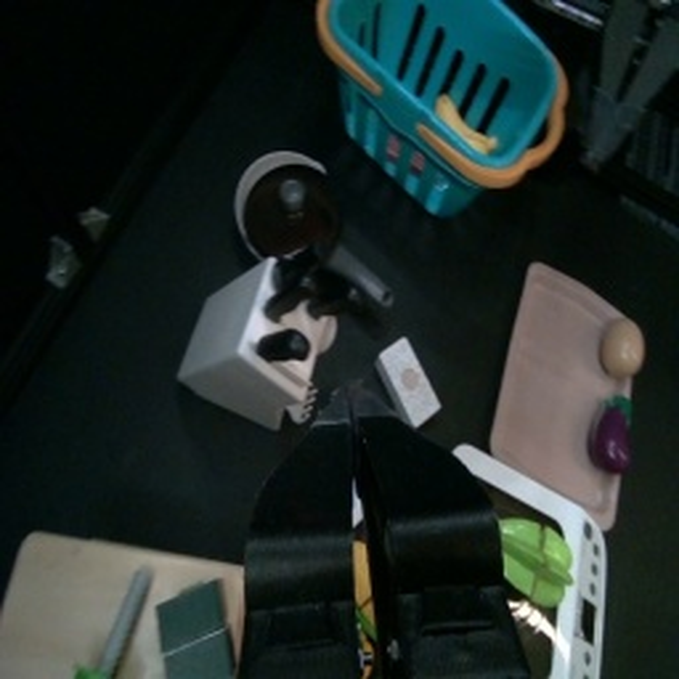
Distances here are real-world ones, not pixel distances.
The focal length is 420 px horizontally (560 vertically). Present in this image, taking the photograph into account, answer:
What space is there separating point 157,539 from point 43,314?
0.180 meters

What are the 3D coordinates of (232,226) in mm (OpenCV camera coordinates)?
(-118, -94, 451)

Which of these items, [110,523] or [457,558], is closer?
[457,558]

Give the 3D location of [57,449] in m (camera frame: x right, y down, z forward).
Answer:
(-0.248, 0.070, 0.359)

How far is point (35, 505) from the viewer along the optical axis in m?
0.345

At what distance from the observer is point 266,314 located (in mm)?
296

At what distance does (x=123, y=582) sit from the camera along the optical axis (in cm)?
25.5

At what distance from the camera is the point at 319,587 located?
0.070 meters

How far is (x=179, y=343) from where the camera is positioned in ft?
1.330

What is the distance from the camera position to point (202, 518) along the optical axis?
1.206ft

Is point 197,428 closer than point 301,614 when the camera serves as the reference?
No

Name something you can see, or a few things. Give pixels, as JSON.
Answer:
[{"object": "blue basket", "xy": [438, 96]}, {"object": "pink board", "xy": [571, 385]}, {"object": "white knife block", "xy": [266, 346]}]

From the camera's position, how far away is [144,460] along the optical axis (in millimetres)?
371

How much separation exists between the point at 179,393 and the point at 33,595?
0.170 meters

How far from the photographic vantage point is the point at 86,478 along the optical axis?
35.8 cm

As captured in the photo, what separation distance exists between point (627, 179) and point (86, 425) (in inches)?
26.66

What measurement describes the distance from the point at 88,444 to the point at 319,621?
37.0cm
